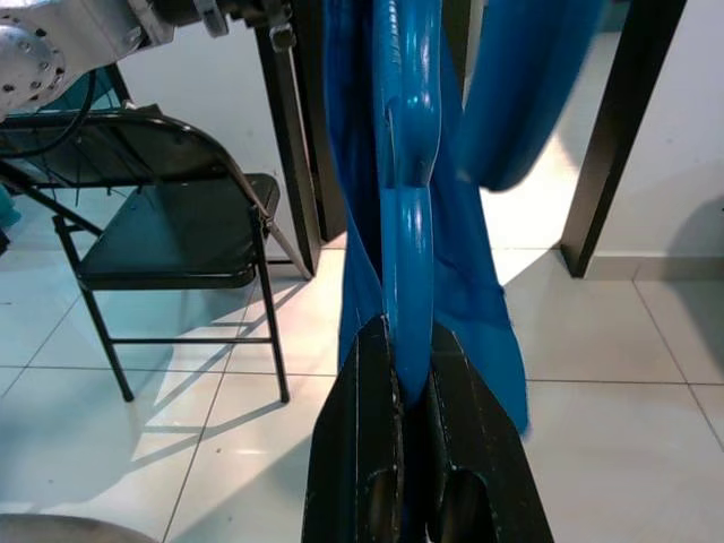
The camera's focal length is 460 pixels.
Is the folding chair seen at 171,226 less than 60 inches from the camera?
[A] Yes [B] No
A
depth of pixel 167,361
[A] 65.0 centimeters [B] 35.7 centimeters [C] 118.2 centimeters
C
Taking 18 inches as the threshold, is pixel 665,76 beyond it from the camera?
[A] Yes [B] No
A
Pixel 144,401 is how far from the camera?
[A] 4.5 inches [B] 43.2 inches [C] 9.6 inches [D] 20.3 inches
B
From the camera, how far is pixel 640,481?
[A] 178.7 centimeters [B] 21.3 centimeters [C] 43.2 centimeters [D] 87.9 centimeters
D
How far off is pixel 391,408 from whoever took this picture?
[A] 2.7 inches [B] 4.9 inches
A
